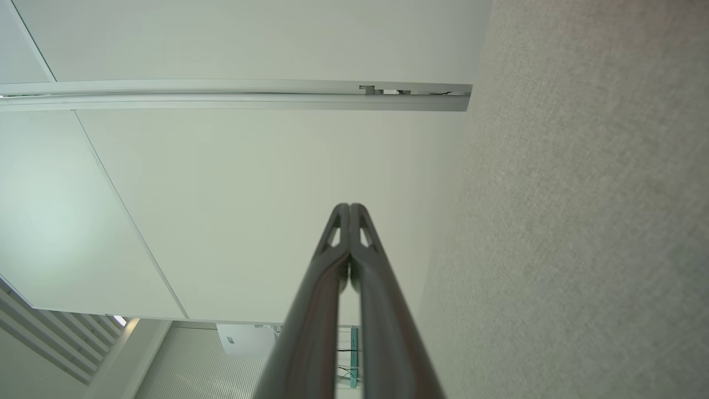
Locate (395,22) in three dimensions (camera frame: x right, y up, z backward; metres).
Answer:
(0.086, 0.352, -0.552)

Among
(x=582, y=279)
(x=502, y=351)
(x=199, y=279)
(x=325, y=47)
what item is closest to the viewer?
(x=582, y=279)

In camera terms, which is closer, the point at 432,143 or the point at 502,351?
the point at 502,351

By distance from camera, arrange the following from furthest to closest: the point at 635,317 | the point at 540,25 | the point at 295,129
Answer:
the point at 295,129, the point at 540,25, the point at 635,317

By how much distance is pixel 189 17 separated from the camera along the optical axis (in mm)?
550

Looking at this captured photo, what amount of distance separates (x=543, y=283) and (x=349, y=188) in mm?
629

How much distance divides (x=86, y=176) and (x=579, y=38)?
3.574 ft

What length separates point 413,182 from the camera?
78.0 cm

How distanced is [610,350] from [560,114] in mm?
142

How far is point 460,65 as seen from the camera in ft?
1.956

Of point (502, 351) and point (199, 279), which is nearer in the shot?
point (502, 351)

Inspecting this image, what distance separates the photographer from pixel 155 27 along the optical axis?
0.559 metres

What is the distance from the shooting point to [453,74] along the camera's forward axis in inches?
23.95

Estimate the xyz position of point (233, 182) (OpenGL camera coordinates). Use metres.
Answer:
(-0.342, 0.036, -0.776)

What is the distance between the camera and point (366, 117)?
2.202ft

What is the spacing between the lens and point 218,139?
0.699 meters

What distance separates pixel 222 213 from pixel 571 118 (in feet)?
2.868

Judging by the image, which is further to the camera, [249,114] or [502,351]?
[249,114]

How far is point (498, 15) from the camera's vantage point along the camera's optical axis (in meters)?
0.273

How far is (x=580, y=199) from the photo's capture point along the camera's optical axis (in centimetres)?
15.8

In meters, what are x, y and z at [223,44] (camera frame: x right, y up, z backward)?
(-0.280, 0.327, -0.581)

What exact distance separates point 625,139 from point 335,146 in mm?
622

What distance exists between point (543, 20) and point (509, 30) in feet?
0.190
